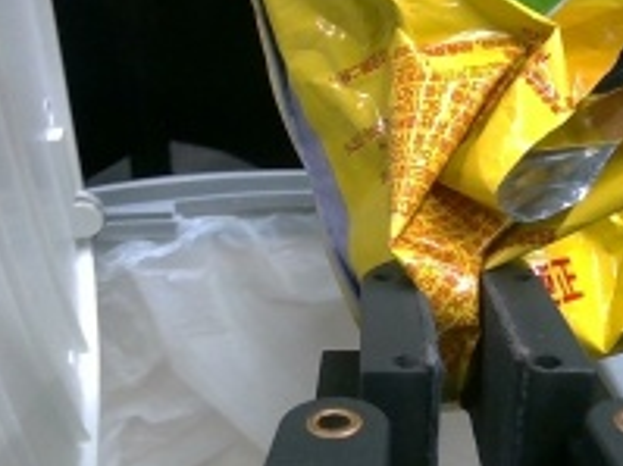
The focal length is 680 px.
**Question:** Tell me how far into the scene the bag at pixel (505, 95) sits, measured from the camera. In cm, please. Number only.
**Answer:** 9.3

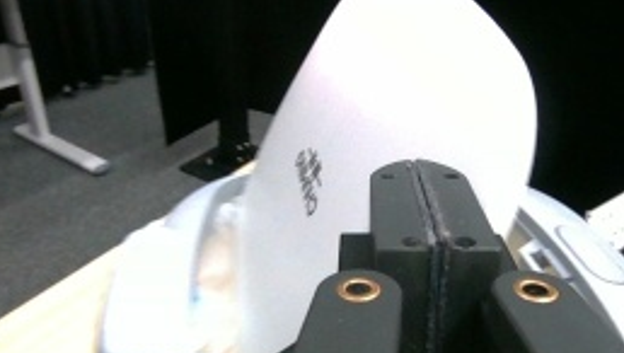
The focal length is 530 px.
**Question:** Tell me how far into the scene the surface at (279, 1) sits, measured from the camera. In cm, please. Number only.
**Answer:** 159.4

